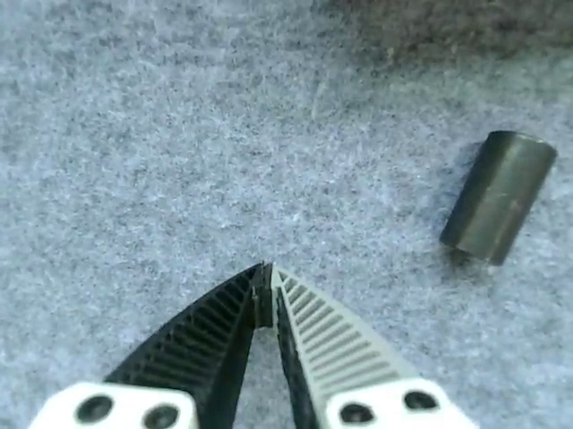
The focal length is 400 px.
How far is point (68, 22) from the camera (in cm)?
11.4
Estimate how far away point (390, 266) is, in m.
0.12
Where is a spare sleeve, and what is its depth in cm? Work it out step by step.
Location: (497, 196)
Edge pixels: (467, 254), (526, 136)
Span in pixels = √((526 − 467)² + (254 − 136)²) = 132 px
Real span ≈ 3.2 cm
Depth = focal length × real span ÷ span in pixels = 400 × 3.2 ÷ 132 = 9.7 cm
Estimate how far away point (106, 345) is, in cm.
12.4
